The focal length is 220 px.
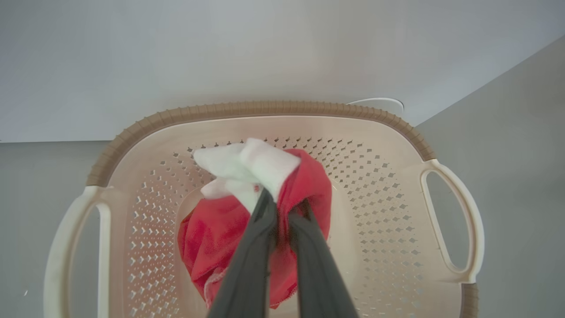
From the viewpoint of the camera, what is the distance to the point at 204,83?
16.9cm

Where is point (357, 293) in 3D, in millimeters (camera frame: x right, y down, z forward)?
(91, 165, 248)

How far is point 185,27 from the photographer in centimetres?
12.0

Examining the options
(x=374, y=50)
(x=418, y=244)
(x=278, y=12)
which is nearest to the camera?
(x=278, y=12)

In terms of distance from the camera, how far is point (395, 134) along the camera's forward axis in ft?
0.64

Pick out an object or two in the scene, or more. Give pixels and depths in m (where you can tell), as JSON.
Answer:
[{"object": "basket", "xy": [260, 108], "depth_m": 0.198}, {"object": "red-and-white clothes", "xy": [220, 238]}]

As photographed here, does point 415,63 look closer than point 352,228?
Yes

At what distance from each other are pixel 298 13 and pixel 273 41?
0.02 metres

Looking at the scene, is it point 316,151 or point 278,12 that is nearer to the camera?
point 278,12

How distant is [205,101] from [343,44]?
124 mm

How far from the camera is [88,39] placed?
0.12 metres

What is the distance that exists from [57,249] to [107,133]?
14.6 cm

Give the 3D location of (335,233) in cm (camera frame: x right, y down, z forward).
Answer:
(7.8, 11.4, 30.4)

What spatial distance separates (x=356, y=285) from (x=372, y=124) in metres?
0.19

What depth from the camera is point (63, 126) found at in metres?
0.21

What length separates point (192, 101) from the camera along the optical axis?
191 mm

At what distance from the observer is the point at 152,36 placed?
0.12 metres

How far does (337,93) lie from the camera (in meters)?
0.20
